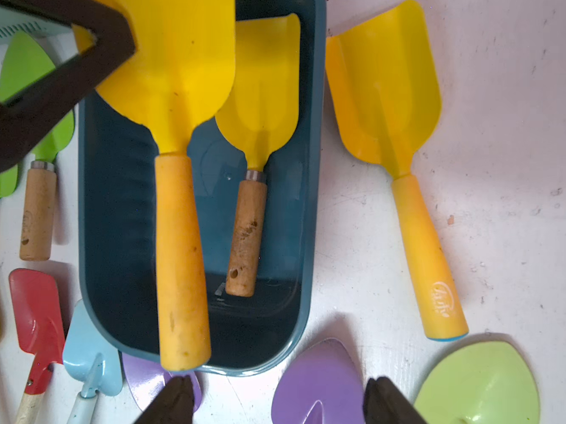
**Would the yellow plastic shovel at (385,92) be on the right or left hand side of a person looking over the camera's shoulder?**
Right.

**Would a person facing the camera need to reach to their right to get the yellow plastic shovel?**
No.

